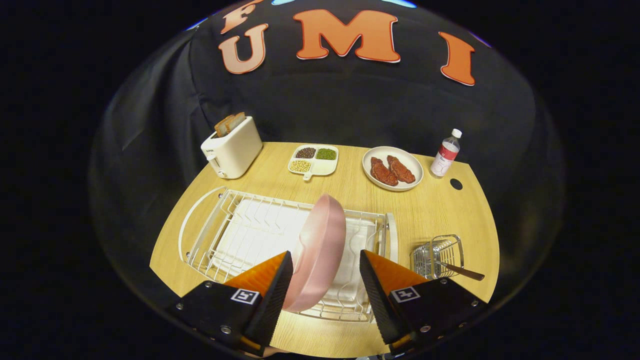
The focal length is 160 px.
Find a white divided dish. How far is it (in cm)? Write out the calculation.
Location: (314, 160)
Endpoints: (288, 162), (337, 162)
Apparent size = 337 - 288 = 49 px
True size ≈ 15.2 cm
Distance from the camera = focal length × true size / apparent size = 160 × 15.2 / 49 = 49.6 cm
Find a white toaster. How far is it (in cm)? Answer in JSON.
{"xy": [232, 147], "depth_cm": 40.4}
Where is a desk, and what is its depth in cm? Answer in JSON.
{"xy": [430, 215], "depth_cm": 35.7}
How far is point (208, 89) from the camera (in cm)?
52.3
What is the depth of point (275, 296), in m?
0.075
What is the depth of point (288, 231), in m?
0.340
